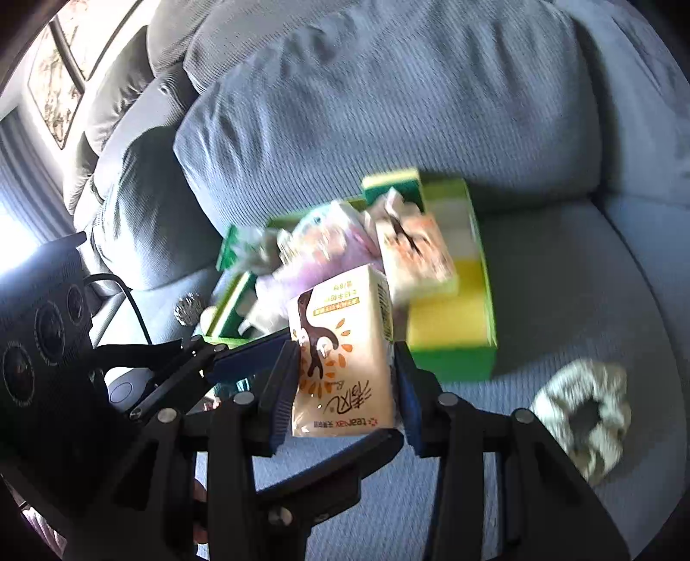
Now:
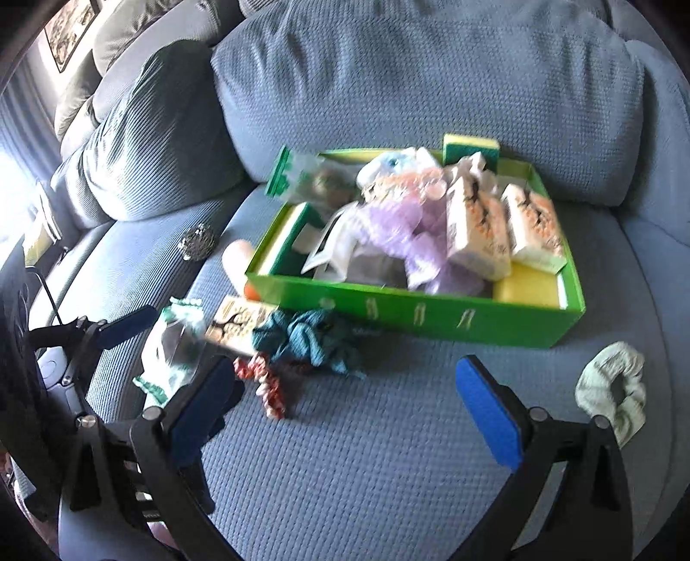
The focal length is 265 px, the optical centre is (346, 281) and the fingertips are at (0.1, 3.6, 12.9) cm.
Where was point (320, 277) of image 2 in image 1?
[253, 336]
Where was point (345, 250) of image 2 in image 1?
[266, 311]
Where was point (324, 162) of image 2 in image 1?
[265, 232]
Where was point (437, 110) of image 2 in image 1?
[353, 156]
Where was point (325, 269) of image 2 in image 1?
[253, 329]
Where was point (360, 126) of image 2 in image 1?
[291, 190]
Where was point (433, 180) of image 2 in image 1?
[330, 234]
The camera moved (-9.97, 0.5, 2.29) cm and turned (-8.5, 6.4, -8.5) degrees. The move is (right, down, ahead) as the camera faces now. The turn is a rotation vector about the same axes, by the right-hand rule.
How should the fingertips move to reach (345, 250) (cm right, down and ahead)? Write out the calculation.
In image 1: (266, 311)
Lens distortion: small
Corrected for the turn = (266, 311) rotated by (8.5, -6.4, 8.5) degrees = (232, 257)
Parallax in x = 232 - 345 = -113 px
Pixels from centre = 232 - 346 = -114 px
Depth = (focal length · move right - pixels from centre · move ahead) / parallax = (265 · (-9.97) - (-114) · 2.29) / (-113) = (-2642.05 - (-261.06)) / (-113) = -2380.99 / (-113) = 21.1 cm
Right of the camera = (x - centre x) · depth / focal length = (345 - 346) · 21.1 / 265 = -0.1 cm
Down from the camera = (y - centre y) · depth / focal length = (250 - 281) · 21.1 / 265 = -2.5 cm
From the fingertips = (right, down, depth) - fingertips = (-0.1, -2.5, 21.1) - (0.1, 3.6, 12.9) = (-0.2, -6.1, 8.2) cm
If I closed now, would that point be between the fingertips? no
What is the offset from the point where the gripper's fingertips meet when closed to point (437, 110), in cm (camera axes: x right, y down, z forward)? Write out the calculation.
In image 1: (353, 156)
Lens distortion: too large to triangulate
Estimated depth ≈ 23.6 cm
Right of the camera ≈ 10.0 cm
Down from the camera ≈ -18.8 cm
From the fingertips = (right, down, depth) - fingertips = (10.0, -18.8, 23.6) - (0.1, 3.6, 12.9) = (9.9, -22.4, 10.7) cm
If I closed now, would that point be between the fingertips? no
